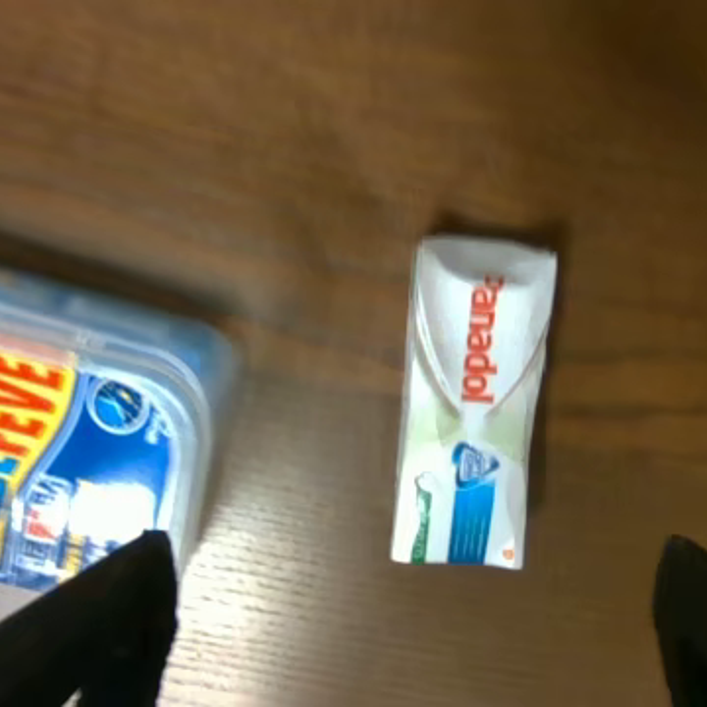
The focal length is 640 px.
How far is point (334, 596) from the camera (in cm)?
27.7
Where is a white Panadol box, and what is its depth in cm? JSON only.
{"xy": [484, 281], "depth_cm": 22.3}
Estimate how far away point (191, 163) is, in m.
0.237
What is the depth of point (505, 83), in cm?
23.7
